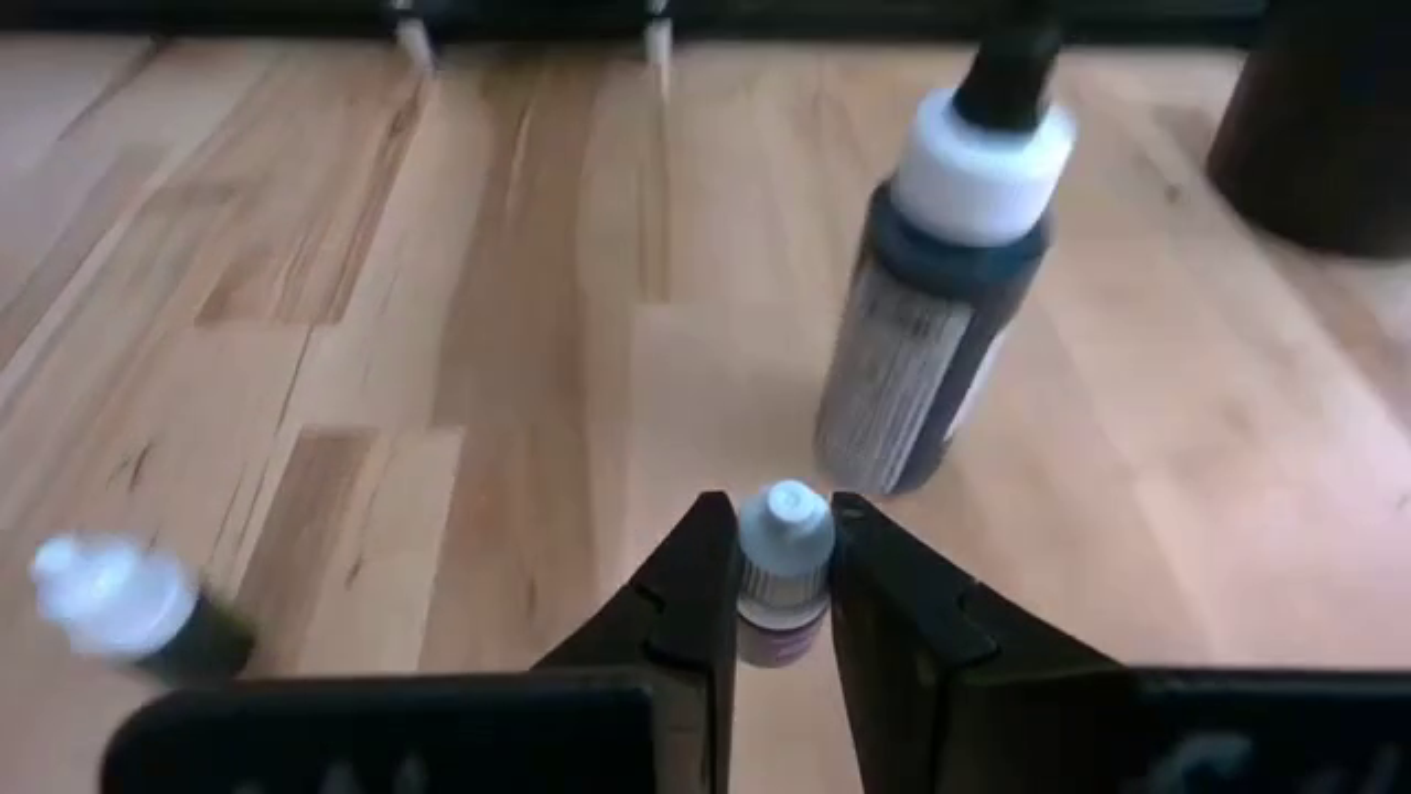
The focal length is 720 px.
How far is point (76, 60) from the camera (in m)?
0.30
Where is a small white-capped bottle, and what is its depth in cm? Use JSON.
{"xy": [139, 618], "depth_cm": 12.6}
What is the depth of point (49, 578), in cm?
11.5
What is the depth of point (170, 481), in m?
0.18
